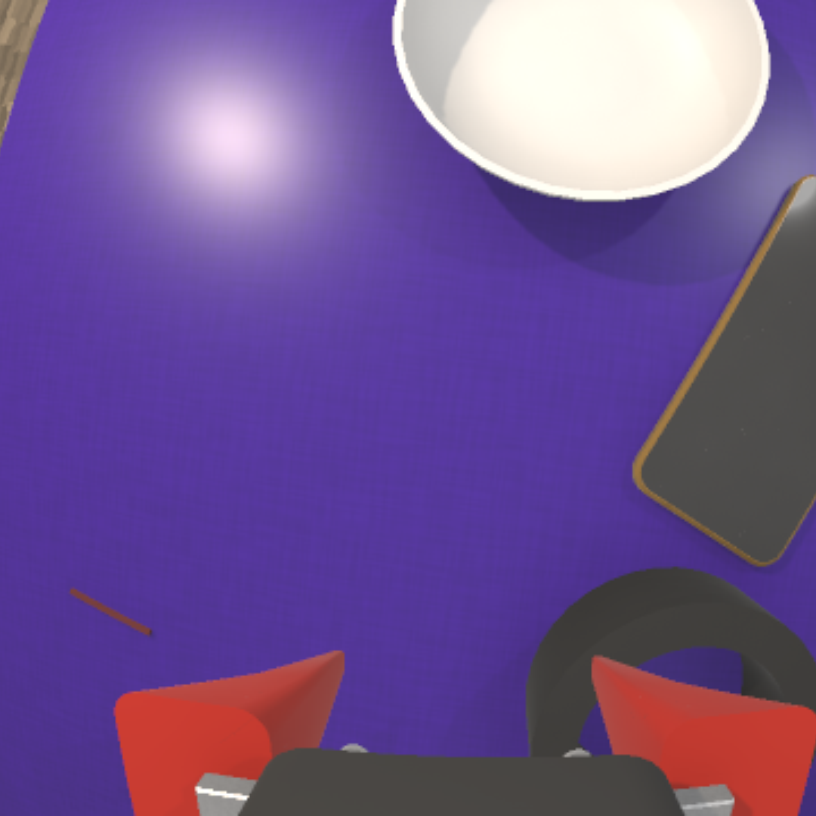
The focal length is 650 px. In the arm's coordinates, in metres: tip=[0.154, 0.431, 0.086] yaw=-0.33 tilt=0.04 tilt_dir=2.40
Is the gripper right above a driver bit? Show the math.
Driver bit: at (109, 610)
Going straight down, the gripper lands at: (477, 580)
Error right in the image ~ -0.161 m
Error up in the image ~ -0.027 m
Image right, in the arm's axes = (cos(yaw), sin(yaw)) = (cos(-0.33), sin(-0.33)) = (0.946, -0.324)
Image up, in the arm's axes = (-sin(yaw), cos(yaw)) = (0.324, 0.946)
Move = error right * image right + error up * image up = -0.161 * (0.946, -0.324) + (-0.027) * (0.324, 0.946) = (-0.161, 0.027) m
New position = tip + move = (0.154, 0.431) + (-0.161, 0.027) = (-0.007, 0.458) m
Distance to move = sqrt((-0.161)**2 + 0.027**2) = 0.163 m
Lined up (within 0.02 m)? 0.163 >= 0.02, so no
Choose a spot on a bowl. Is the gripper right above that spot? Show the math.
Bowl: at (588, 87)
Going straight down, the gripper lands at: (477, 580)
Error right in the image ~ 0.041 m
Error up in the image ~ 0.195 m
Image right, in the arm's axes = (cos(yaw), sin(yaw)) = (cos(-0.33), sin(-0.33)) = (0.946, -0.324)
Image up, in the arm's axes = (-sin(yaw), cos(yaw)) = (0.324, 0.946)
Move = error right * image right + error up * image up = 0.041 * (0.946, -0.324) + 0.195 * (0.324, 0.946) = (0.102, 0.171) m
New position = tip + move = (0.154, 0.431) + (0.102, 0.171) = (0.256, 0.602) m
Distance to move = sqrt(0.102**2 + 0.171**2) = 0.199 m
Lined up (within 0.02 m)? 0.199 >= 0.02, so no
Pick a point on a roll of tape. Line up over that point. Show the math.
Roll of tape: at (656, 626)
Going straight down, the gripper lands at: (477, 580)
Error right in the image ~ 0.058 m
Error up in the image ~ -0.002 m
Image right, in the arm's axes = (cos(yaw), sin(yaw)) = (cos(-0.33), sin(-0.33)) = (0.946, -0.324)
Image up, in the arm's axes = (-sin(yaw), cos(yaw)) = (0.324, 0.946)
Move = error right * image right + error up * image up = 0.058 * (0.946, -0.324) + (-0.002) * (0.324, 0.946) = (0.054, -0.021) m
New position = tip + move = (0.154, 0.431) + (0.054, -0.021) = (0.208, 0.410) m
Distance to move = sqrt(0.054**2 + (-0.021)**2) = 0.058 m
Already lined up (within 0.02 m)? 0.058 >= 0.02, so no
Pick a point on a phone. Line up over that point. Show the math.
Phone: at (783, 375)
Going straight down, the gripper lands at: (477, 580)
Error right in the image ~ 0.115 m
Error up in the image ~ 0.081 m
Image right, in the arm's axes = (cos(yaw), sin(yaw)) = (cos(-0.33), sin(-0.33)) = (0.946, -0.324)
Image up, in the arm's axes = (-sin(yaw), cos(yaw)) = (0.324, 0.946)
Move = error right * image right + error up * image up = 0.115 * (0.946, -0.324) + 0.081 * (0.324, 0.946) = (0.135, 0.039) m
New position = tip + move = (0.154, 0.431) + (0.135, 0.039) = (0.289, 0.470) m
Distance to move = sqrt(0.135**2 + 0.039**2) = 0.141 m
Already lined up (within 0.02 m)? 0.141 >= 0.02, so no
